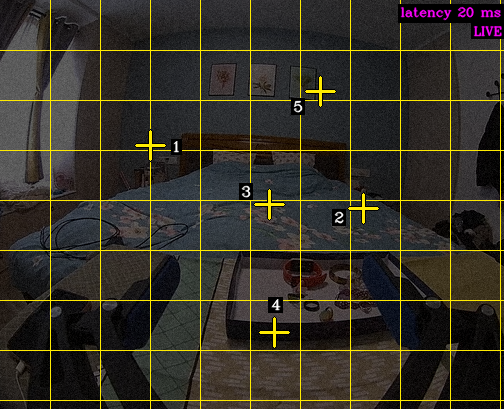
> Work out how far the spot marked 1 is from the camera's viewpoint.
Approximately 2.50 m.
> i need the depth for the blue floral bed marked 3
Approximately 1.05 m.
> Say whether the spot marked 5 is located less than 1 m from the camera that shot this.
No.
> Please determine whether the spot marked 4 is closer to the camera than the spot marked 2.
Yes.
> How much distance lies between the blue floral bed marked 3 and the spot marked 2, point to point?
Approximately 0.60 m.
